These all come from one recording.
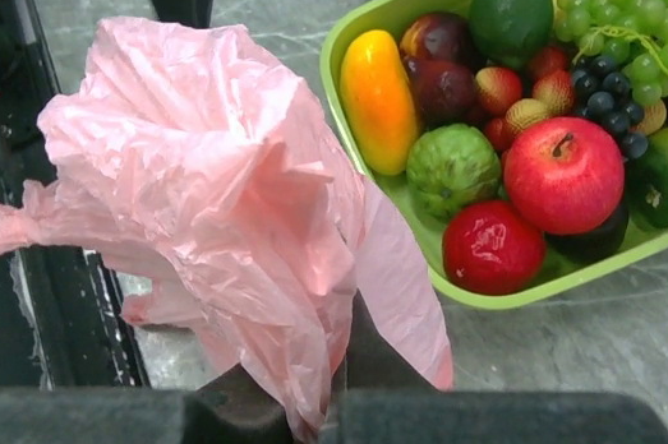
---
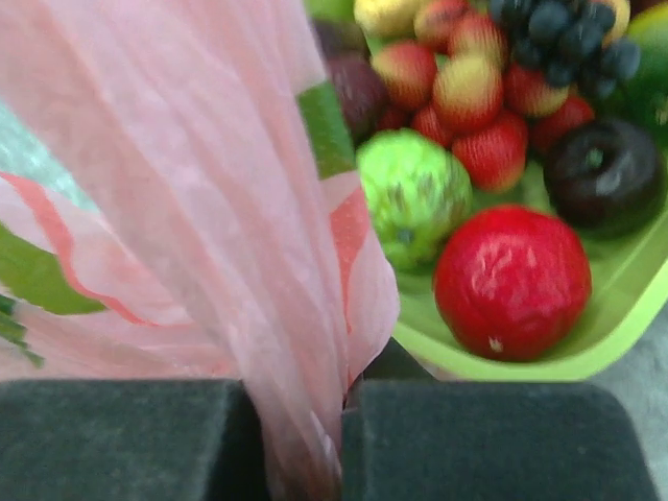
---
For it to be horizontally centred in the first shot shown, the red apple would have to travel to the left.
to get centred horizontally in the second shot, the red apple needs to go left.
